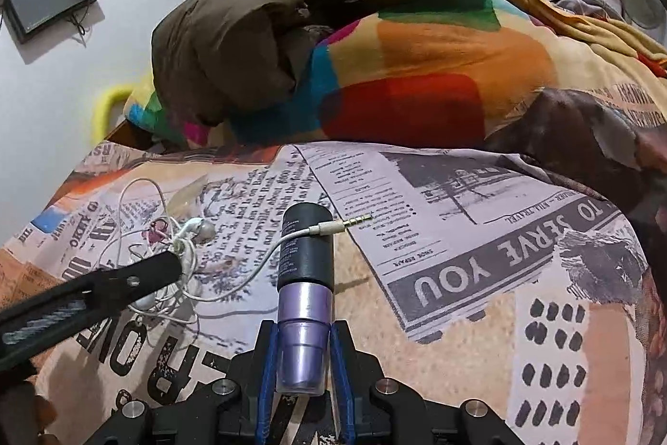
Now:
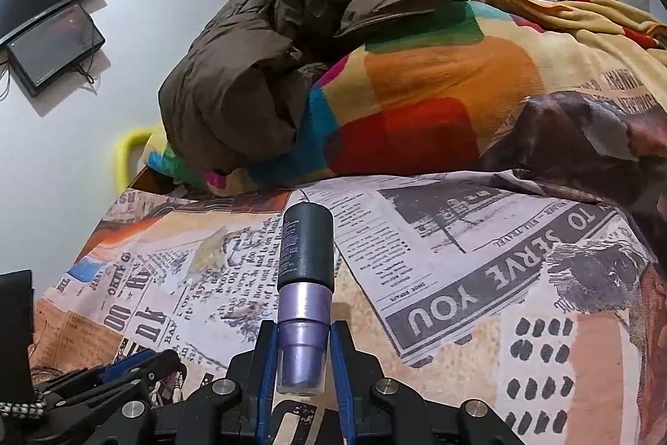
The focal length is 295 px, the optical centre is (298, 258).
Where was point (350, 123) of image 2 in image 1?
[352, 85]
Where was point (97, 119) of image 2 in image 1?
[82, 72]
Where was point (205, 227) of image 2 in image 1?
[182, 177]
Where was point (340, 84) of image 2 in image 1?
[348, 45]
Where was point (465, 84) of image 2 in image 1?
[480, 64]
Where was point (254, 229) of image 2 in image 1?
[238, 180]
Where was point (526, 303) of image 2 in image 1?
[539, 284]
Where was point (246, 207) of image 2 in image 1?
[230, 157]
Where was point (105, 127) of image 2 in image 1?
[89, 80]
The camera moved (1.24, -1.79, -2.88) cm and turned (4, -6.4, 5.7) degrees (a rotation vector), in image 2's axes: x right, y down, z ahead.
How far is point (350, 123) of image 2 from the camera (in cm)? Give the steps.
Match in image 1: (352, 85)
Lens distortion: too large to triangulate
Depth by eye ≈ 30.4 cm
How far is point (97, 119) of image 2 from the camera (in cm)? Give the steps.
Match in image 1: (82, 72)
Lens distortion: too large to triangulate
Depth by eye ≈ 94.9 cm
